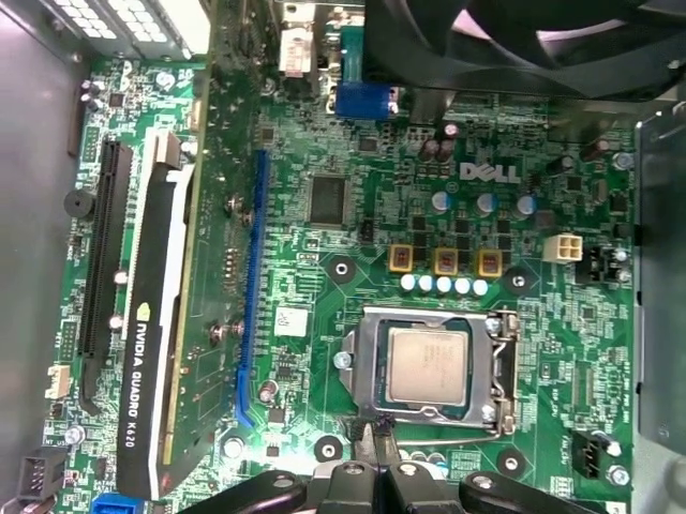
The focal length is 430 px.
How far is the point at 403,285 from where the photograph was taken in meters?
0.17

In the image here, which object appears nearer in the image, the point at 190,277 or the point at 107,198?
the point at 190,277

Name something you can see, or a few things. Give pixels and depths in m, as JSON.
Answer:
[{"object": "black fan", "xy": [536, 44], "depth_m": 0.123}, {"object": "cpu", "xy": [428, 365], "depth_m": 0.172}, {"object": "graphics card", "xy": [161, 321], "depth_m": 0.109}, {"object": "green motherboard", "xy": [354, 139], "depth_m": 0.186}]

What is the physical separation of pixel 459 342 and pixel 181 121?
153 mm

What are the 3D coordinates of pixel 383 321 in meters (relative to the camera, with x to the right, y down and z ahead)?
(0.017, 0.024, 0.175)

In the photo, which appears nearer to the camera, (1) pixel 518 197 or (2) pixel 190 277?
(2) pixel 190 277

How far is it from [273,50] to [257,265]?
3.50 inches

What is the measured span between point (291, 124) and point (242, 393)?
11.5 cm

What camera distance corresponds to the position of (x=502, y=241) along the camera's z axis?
182 millimetres

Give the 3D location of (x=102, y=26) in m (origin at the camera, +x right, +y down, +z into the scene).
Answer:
(-0.096, -0.095, 0.168)

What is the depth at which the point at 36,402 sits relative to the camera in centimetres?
17.4

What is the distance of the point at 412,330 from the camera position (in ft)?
0.57

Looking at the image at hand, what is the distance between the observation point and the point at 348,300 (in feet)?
0.59

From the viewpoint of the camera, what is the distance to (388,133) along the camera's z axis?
187mm

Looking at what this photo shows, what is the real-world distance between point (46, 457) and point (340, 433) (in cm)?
11.5

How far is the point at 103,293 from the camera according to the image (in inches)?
6.71

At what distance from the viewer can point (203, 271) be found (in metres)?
0.12
